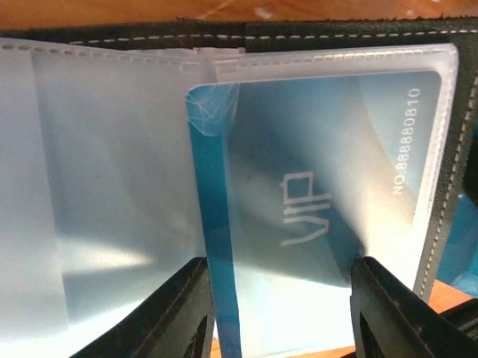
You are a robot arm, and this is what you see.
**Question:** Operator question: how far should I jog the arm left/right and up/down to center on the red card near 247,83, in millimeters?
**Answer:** Can't see any red card.

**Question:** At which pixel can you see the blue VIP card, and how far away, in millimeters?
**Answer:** 306,203, 84 millimetres

